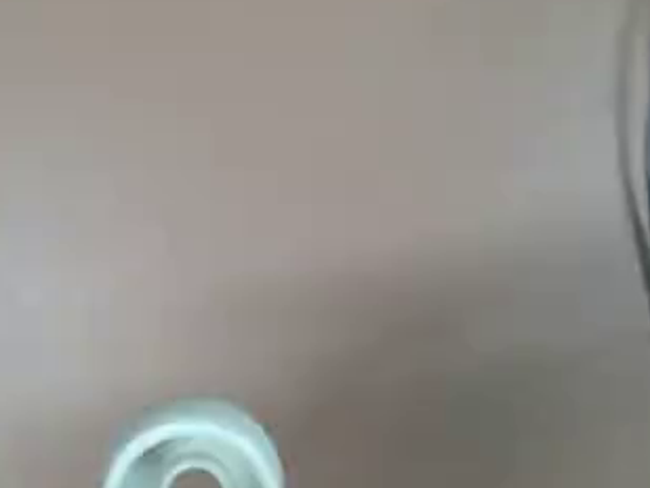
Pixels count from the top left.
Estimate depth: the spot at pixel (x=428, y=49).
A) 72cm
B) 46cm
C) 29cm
B

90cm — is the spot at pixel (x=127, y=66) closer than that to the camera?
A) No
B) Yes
B

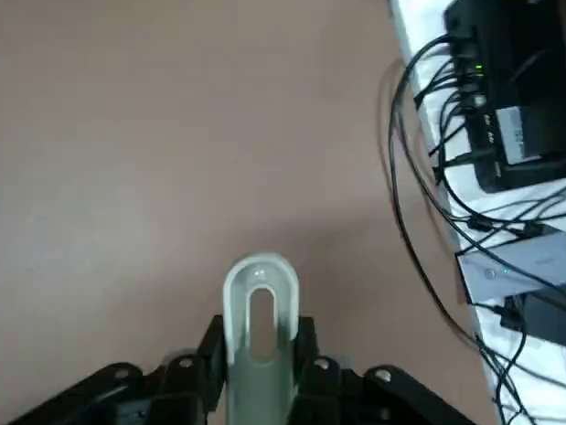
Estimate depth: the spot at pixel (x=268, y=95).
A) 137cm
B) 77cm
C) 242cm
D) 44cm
D

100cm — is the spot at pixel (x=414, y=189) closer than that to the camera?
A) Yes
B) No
A

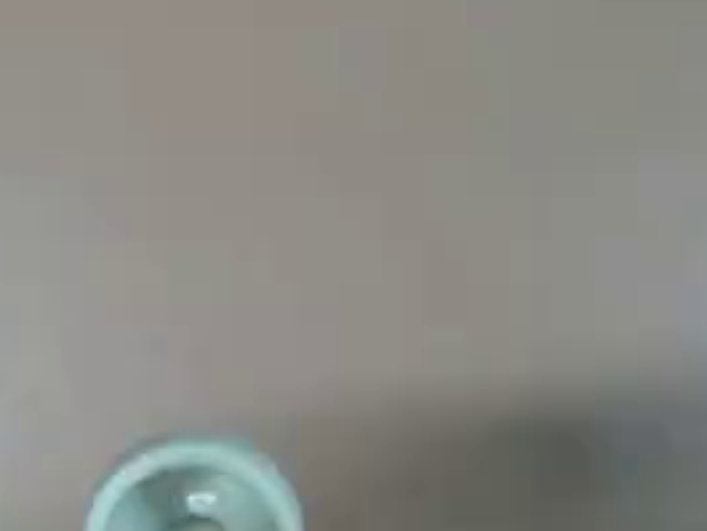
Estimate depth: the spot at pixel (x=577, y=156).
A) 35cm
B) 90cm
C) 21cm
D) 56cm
A

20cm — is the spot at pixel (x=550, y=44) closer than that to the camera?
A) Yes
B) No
B

